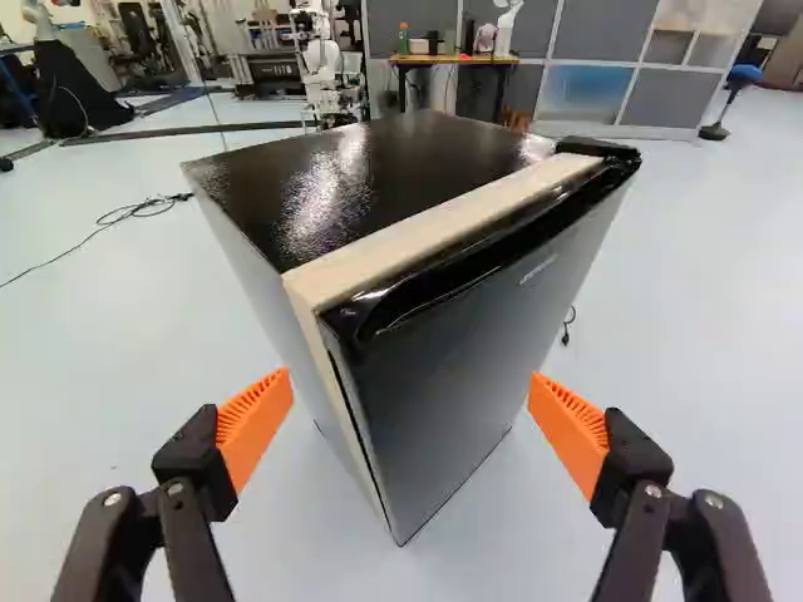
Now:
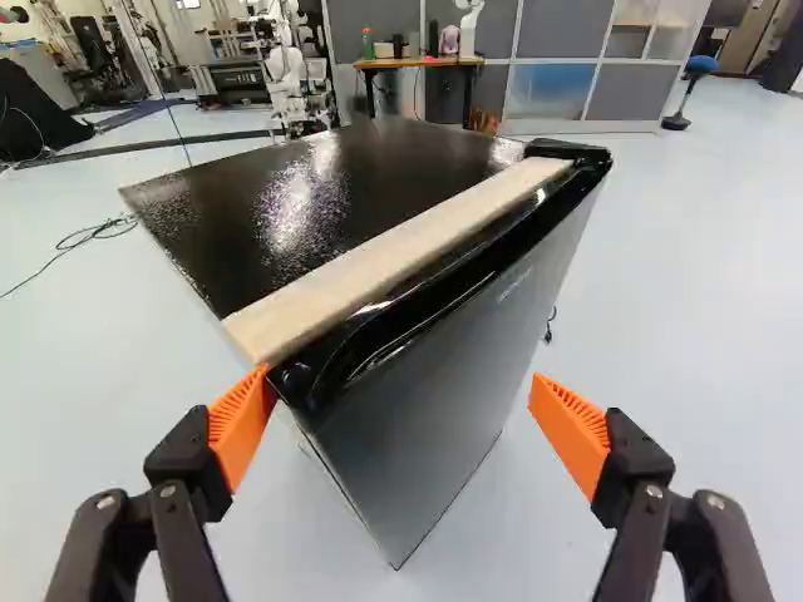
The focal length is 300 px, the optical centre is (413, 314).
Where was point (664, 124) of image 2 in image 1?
[701, 134]
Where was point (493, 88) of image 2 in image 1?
[526, 88]
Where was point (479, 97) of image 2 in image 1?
[511, 96]
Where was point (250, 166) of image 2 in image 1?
[291, 150]
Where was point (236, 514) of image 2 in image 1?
[251, 481]
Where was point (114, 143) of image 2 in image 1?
[155, 127]
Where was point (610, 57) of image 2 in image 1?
[649, 61]
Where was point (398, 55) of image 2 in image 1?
[433, 52]
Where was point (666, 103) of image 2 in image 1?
[705, 112]
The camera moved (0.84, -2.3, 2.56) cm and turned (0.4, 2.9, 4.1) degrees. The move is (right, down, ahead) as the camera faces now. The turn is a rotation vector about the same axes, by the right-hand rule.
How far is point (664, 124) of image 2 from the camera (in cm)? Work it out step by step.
Same point in image 1: (701, 134)
Lens distortion: too large to triangulate
Estimated depth ≈ 338.6 cm
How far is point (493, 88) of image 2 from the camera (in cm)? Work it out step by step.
Same point in image 1: (526, 88)
Lens distortion: small
With the camera's turn undone = (526, 88) rotated by (-0.4, -2.9, -4.1) degrees = (493, 88)
Parallax in x = 493 - 493 = 0 px, too small to triangulate
Estimated depth ≈ 300.2 cm
